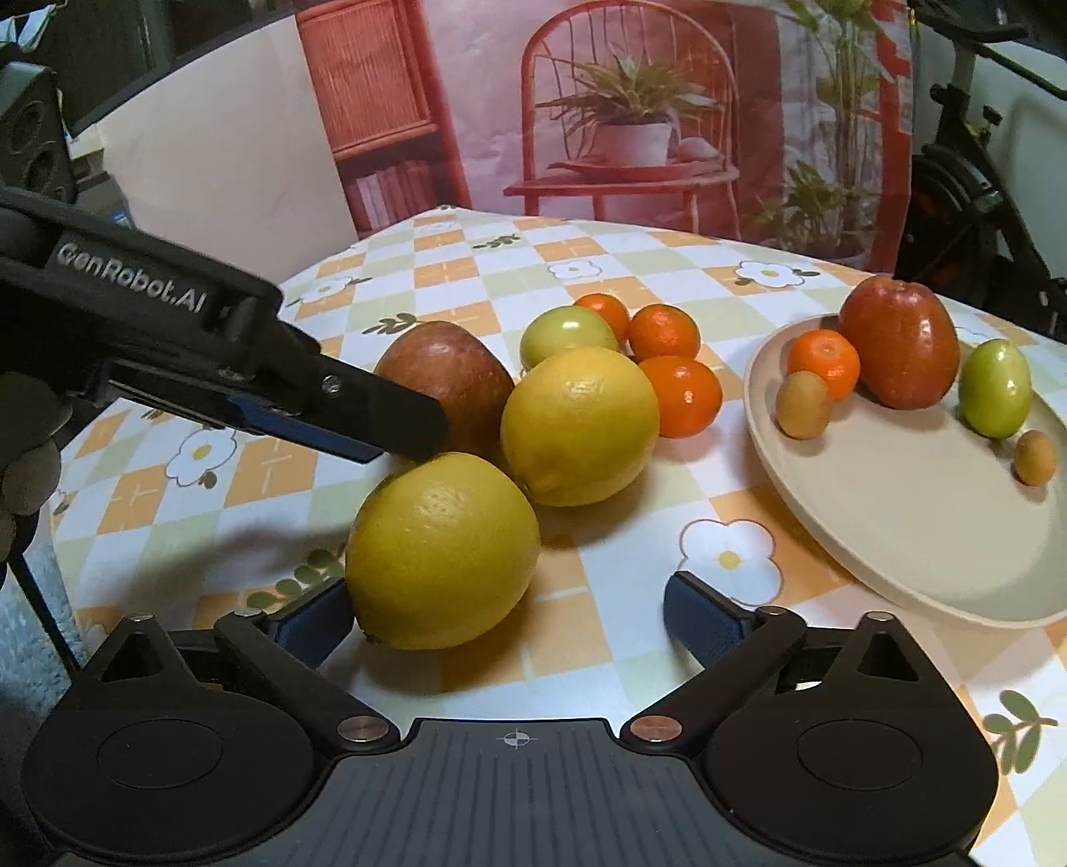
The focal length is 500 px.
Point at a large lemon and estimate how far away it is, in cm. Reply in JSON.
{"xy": [446, 540], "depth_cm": 11.5}
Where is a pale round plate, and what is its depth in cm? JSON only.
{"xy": [917, 504], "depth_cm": 15.2}
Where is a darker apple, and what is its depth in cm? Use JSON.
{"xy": [901, 332], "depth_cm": 16.7}
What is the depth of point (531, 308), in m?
0.326
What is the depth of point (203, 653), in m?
0.074
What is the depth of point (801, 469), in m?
0.178
